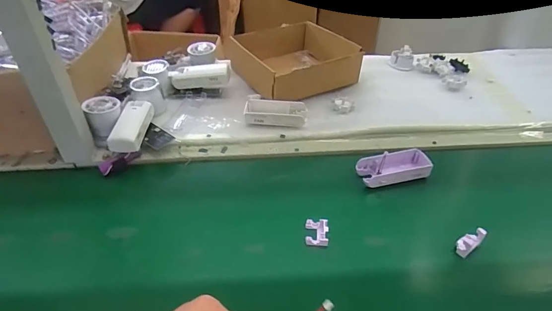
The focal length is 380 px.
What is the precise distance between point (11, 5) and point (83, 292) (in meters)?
0.356

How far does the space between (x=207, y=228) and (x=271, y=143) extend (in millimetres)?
184

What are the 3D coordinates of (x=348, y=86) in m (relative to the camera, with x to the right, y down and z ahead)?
(0.143, -0.136, 0.753)

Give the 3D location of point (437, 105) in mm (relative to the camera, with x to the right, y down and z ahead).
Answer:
(313, -98, 738)

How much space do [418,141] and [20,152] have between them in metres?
0.666

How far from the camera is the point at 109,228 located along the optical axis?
525 millimetres

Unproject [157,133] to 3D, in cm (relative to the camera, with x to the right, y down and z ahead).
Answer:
(-20.1, -3.7, 64.3)

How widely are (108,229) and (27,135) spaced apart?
23.7 cm

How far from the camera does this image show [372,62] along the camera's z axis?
2.669ft

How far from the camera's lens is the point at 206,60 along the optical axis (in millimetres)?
800

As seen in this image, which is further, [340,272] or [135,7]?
[135,7]

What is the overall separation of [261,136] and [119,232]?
0.873 ft

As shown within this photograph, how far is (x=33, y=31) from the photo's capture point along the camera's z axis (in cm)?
47.6

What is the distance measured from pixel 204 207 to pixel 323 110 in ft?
0.953

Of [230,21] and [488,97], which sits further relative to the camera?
[230,21]

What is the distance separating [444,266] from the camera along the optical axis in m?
0.477

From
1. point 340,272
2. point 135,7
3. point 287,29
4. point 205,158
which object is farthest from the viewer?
point 135,7

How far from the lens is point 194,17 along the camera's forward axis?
193.6cm

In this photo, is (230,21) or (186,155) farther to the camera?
(230,21)

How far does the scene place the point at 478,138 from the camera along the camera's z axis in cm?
66.1

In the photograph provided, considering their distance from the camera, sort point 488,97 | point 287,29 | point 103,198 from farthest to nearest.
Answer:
point 287,29 > point 488,97 > point 103,198

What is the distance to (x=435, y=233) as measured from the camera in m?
0.532

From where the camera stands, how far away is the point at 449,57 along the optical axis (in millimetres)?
841
